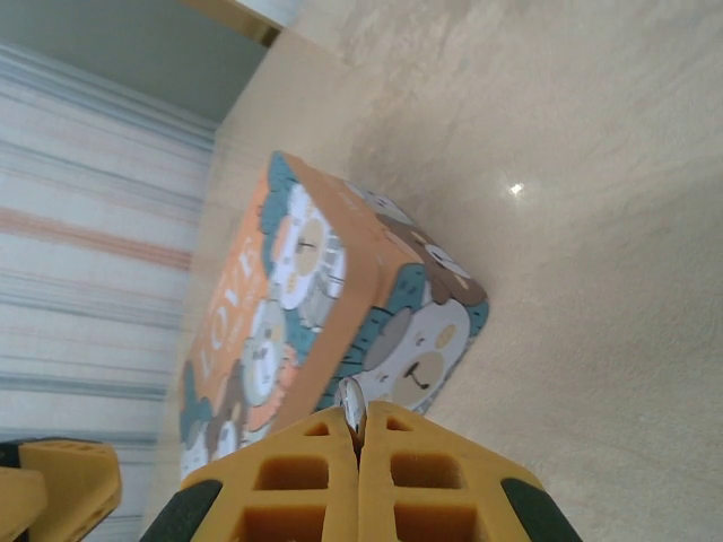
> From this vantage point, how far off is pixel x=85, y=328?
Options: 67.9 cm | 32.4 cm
67.9 cm
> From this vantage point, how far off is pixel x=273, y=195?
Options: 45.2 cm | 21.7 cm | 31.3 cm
21.7 cm
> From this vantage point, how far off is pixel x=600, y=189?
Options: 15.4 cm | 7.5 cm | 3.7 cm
15.4 cm
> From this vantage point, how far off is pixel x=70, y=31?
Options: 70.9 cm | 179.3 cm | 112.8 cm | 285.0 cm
70.9 cm
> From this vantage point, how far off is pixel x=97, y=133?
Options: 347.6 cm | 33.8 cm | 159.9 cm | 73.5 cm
73.5 cm
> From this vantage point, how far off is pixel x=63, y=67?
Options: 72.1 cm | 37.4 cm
72.1 cm
